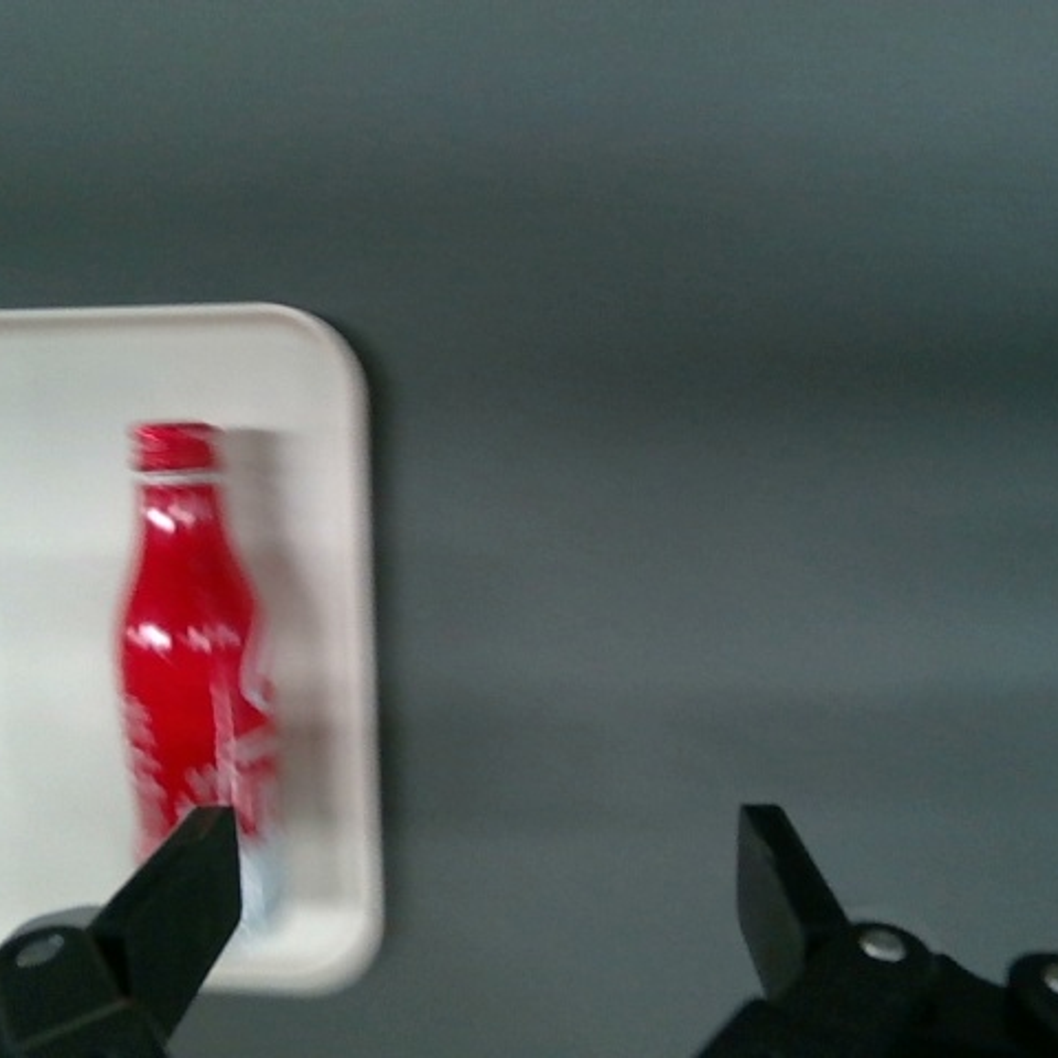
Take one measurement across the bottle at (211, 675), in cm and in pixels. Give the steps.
True span ≈ 5.1 cm
Endpoints: (122, 684), (267, 670)
Span in pixels = √((267 − 122)² + (684 − 670)²) = 146 px
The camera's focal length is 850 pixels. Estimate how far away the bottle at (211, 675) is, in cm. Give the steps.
Distance from the camera = focal length × true span / span in pixels = 850 × 5.1 / 146 = 29.7 cm
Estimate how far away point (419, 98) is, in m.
0.32
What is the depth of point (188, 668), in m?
0.30
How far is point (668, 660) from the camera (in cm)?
32.9
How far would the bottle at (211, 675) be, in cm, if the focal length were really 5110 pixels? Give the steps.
Distance from the camera = focal length × true span / span in pixels = 5110 × 5.1 / 146 = 178.5 cm
